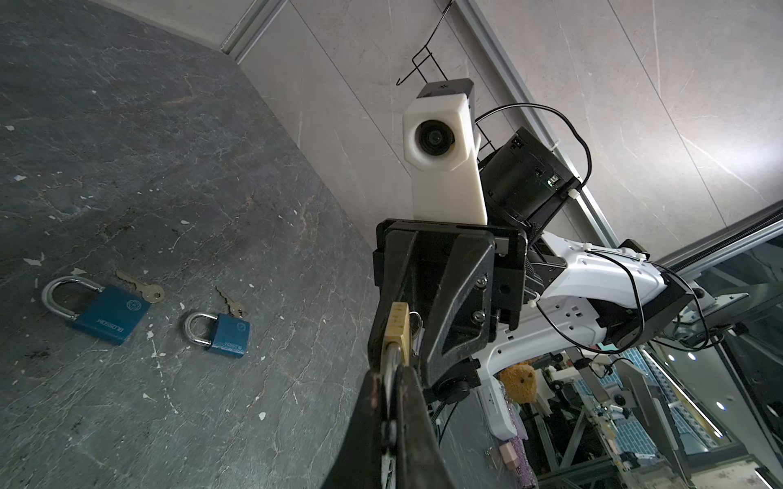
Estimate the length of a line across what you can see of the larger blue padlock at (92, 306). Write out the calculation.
Real span ≈ 3.8 cm
Endpoints: (82, 331), (101, 285)
Apparent span = sqrt((101 - 82)^2 + (331 - 285)^2) = 50 px
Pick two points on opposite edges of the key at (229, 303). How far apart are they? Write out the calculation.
Real span ≈ 3.6 cm
Endpoints: (220, 294), (243, 317)
Apparent span = sqrt((243 - 220)^2 + (317 - 294)^2) = 33 px
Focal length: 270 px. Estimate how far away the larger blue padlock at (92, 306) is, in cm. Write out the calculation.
Distance = focal length * real span / apparent span = 270 * 3.8 / 50 = 20.5 cm
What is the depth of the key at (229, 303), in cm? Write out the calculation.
Distance = focal length * real span / apparent span = 270 * 3.6 / 33 = 29.5 cm
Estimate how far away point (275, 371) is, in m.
0.32
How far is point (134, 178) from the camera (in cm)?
30.8
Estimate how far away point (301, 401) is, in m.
0.33
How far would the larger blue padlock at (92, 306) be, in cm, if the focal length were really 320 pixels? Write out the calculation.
Distance = focal length * real span / apparent span = 320 * 3.8 / 50 = 24.3 cm
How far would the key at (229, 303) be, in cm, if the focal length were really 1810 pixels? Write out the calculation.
Distance = focal length * real span / apparent span = 1810 * 3.6 / 33 = 197.5 cm
